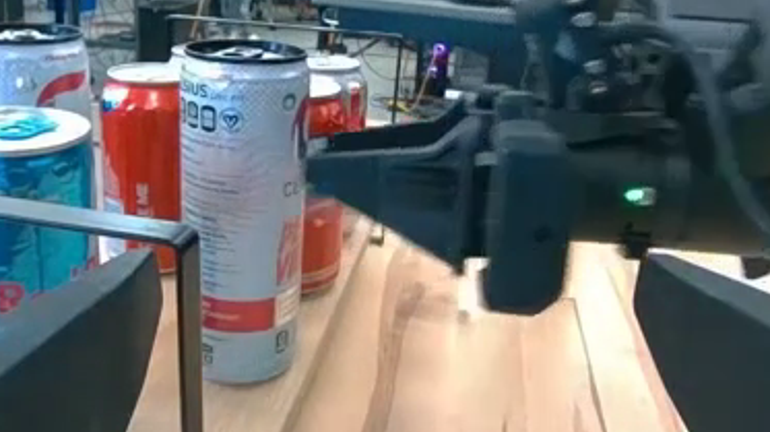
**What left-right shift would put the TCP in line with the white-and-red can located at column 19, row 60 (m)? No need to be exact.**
Left: 0.15 m.

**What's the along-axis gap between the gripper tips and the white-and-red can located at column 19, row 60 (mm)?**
~185 mm.

